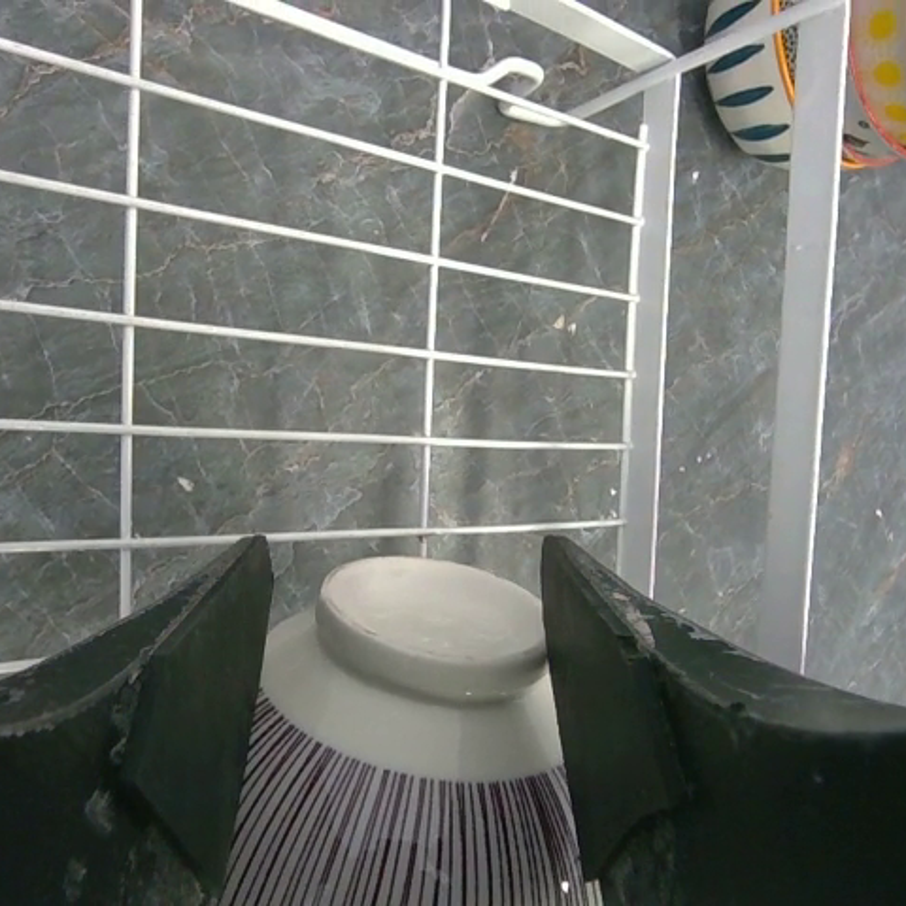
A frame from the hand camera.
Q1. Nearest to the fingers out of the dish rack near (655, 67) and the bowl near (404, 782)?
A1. Looks like the bowl.

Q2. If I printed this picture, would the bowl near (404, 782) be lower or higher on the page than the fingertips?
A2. In the picture, the bowl near (404, 782) appears lower than the fingertips.

